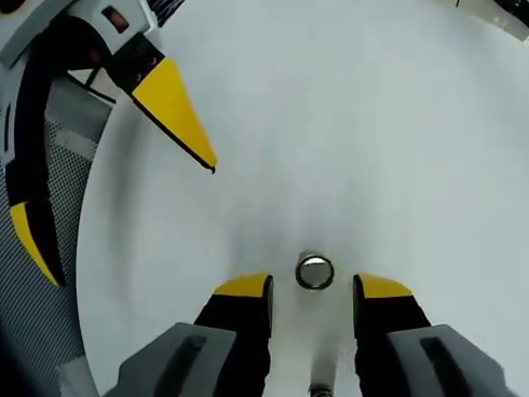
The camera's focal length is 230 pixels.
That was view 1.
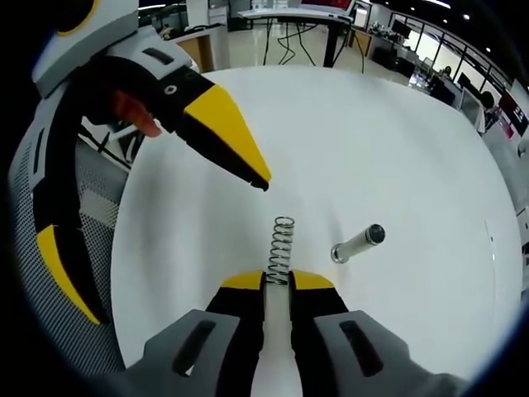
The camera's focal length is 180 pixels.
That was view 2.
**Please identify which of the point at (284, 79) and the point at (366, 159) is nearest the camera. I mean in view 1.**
The point at (366, 159) is the nearer one.

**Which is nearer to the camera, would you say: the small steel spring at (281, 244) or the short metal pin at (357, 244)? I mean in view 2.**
The short metal pin is nearer the lens.

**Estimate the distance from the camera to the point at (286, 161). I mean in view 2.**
Maybe 0.176 metres.

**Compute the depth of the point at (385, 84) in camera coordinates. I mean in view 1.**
It's about 0.159 metres away.

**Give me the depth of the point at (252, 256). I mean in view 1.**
Approximately 0.143 metres.

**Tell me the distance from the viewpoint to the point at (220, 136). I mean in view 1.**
Depth: 0.168 metres.

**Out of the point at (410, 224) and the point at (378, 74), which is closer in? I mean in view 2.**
The point at (410, 224), by the look of it.

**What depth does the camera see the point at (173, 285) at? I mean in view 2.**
The point at (173, 285) sits about 0.114 metres away.

